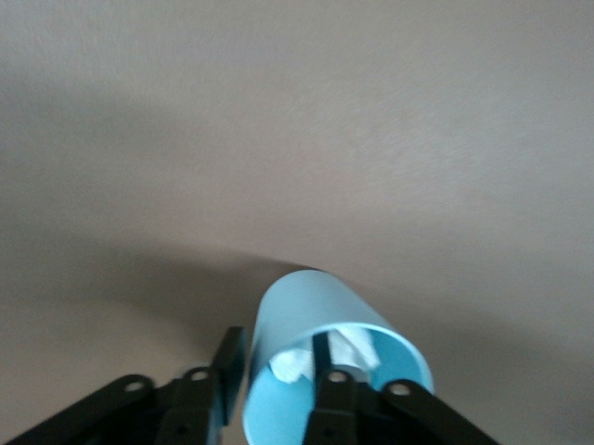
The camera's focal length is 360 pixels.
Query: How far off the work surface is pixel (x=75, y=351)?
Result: 0.0 inches
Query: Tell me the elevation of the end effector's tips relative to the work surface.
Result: 1.9 inches
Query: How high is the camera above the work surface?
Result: 7.6 inches
